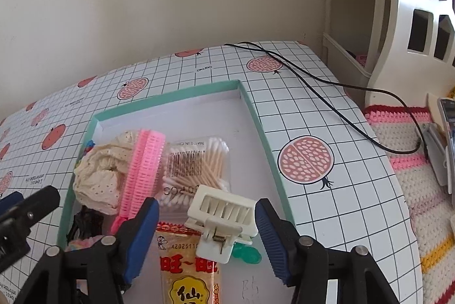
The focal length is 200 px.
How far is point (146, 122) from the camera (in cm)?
27.5
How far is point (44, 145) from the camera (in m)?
0.312
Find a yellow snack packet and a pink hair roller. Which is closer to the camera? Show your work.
Yellow snack packet: at (190, 287), depth ≈ 11.0 cm
Pink hair roller: at (143, 171), depth ≈ 15.9 cm
Compare the depths: 11.0 < 15.9
Closer to the camera: yellow snack packet
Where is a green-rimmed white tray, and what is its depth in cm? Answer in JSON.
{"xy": [259, 131], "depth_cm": 21.3}
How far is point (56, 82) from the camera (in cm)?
49.9
